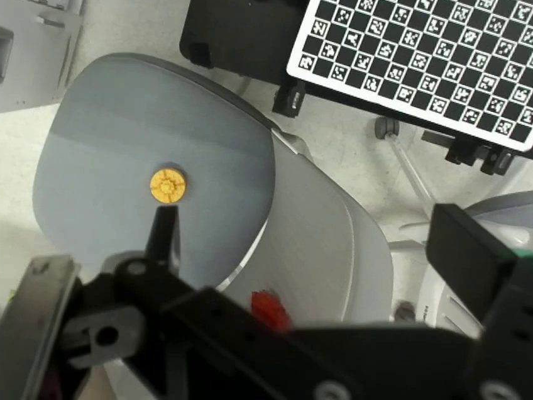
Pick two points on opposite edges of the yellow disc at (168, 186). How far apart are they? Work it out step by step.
Real span ≈ 7.4 cm
Edges: (149, 186), (185, 186)
Apparent span = 185 - 149 = 36 px
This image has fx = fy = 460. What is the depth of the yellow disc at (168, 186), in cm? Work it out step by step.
Depth = focal length * real span / apparent span = 460 * 7.4 / 36 = 94.6 cm
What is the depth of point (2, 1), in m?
0.93
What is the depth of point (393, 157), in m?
1.38
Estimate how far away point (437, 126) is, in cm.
60.2
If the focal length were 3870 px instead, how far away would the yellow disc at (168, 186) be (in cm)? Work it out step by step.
Depth = focal length * real span / apparent span = 3870 * 7.4 / 36 = 795.5 cm
